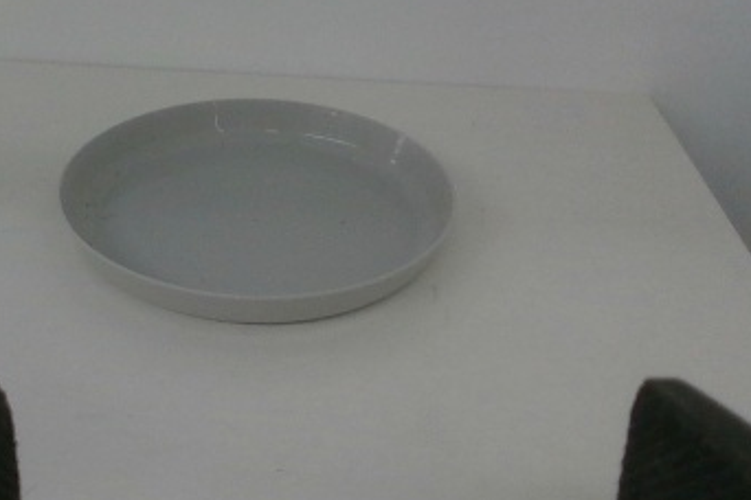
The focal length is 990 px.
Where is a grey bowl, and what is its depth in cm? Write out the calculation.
Pixel: (258, 207)
Endpoints: (62, 211), (453, 211)
Size in pixels = 453 - 62 = 391 px
Real size ~ 17.9 cm
Distance = focal length * real size / size in pixels = 990 * 17.9 / 391 = 45.3 cm
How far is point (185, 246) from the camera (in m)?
0.45
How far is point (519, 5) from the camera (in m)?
0.60
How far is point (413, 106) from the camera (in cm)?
60.2
